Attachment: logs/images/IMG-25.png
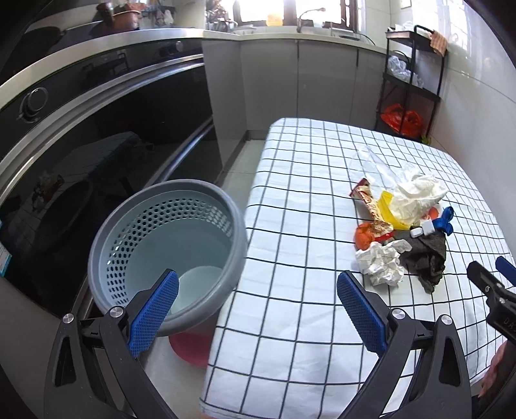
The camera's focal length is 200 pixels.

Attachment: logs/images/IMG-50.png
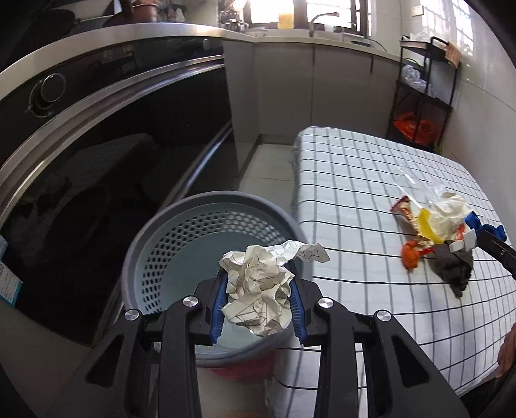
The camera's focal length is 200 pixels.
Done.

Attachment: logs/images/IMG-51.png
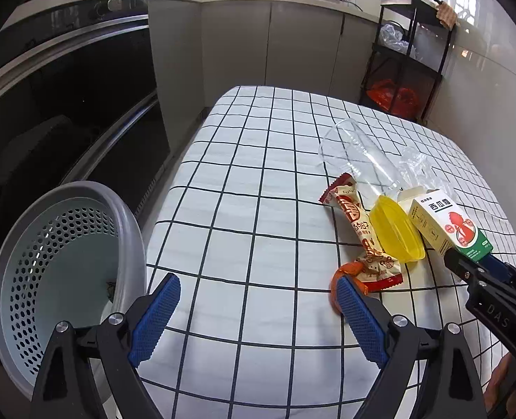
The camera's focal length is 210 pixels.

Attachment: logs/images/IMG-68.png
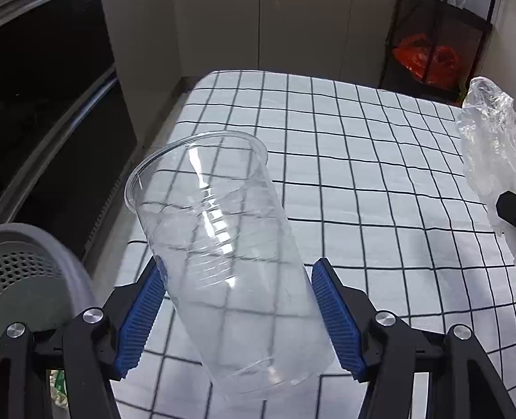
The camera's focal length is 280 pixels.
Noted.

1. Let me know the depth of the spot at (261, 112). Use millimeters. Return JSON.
{"result_mm": 377}
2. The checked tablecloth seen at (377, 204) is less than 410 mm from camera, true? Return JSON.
{"result": true}
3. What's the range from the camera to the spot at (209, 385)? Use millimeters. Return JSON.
{"result_mm": 174}
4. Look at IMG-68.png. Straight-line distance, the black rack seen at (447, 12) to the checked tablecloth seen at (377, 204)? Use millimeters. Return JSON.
{"result_mm": 692}
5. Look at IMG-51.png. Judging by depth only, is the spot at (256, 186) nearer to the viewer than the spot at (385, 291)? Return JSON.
{"result": false}
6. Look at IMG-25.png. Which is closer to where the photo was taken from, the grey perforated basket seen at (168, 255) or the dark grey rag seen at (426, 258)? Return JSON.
{"result": "dark grey rag"}
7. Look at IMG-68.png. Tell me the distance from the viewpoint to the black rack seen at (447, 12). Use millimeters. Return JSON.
{"result_mm": 495}
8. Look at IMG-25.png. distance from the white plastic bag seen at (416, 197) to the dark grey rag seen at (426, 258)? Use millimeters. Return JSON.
{"result_mm": 92}
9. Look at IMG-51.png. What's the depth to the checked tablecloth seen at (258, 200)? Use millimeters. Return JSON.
{"result_mm": 218}
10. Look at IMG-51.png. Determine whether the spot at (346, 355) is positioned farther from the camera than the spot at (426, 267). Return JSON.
{"result": false}
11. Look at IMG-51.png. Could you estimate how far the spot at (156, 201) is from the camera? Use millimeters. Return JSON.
{"result_mm": 771}
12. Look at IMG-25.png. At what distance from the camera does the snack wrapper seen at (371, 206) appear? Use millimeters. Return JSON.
{"result_mm": 259}
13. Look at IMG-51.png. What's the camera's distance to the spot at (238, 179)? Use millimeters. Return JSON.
{"result_mm": 237}
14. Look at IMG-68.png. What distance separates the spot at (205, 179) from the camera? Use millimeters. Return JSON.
{"result_mm": 101}
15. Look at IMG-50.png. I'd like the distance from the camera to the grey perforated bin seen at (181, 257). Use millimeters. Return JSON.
{"result_mm": 361}
